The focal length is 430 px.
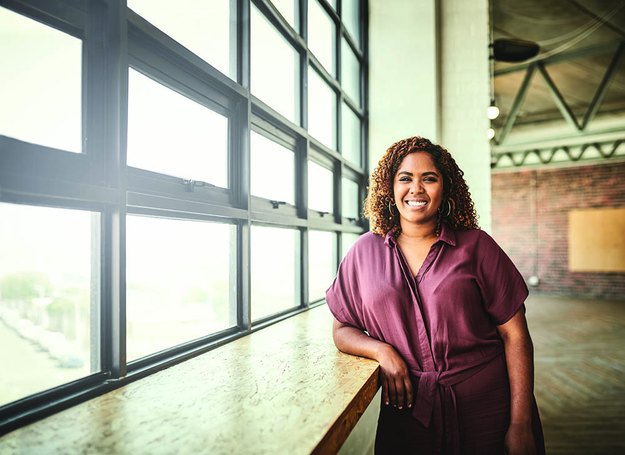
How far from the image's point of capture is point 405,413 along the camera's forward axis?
4.63ft

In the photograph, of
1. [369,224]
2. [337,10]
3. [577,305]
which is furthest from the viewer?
[577,305]

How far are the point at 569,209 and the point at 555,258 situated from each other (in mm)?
1124

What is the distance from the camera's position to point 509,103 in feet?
28.6

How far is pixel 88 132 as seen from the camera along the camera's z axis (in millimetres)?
1106

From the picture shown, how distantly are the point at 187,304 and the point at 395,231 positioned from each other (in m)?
0.81

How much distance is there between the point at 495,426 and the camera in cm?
138

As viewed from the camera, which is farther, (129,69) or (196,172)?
(196,172)

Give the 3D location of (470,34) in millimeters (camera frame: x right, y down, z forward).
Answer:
(1352, -1649, 3680)

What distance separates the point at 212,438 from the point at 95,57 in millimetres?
976

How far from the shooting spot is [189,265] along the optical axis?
1.61 metres

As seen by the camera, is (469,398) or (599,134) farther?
(599,134)

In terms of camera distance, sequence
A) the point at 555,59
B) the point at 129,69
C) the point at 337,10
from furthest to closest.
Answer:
the point at 555,59, the point at 337,10, the point at 129,69

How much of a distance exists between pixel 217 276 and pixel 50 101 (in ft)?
3.04

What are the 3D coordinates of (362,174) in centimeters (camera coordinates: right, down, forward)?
(43, -45, 369)

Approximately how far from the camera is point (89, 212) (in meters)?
1.14

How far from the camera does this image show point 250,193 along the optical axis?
183cm

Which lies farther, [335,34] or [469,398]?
[335,34]

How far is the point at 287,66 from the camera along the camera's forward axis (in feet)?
7.86

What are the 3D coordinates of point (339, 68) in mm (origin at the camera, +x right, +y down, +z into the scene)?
(197, -1150, 3111)

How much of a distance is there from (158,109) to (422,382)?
4.04 ft

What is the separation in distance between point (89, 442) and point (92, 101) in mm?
807

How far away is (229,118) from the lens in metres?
1.79
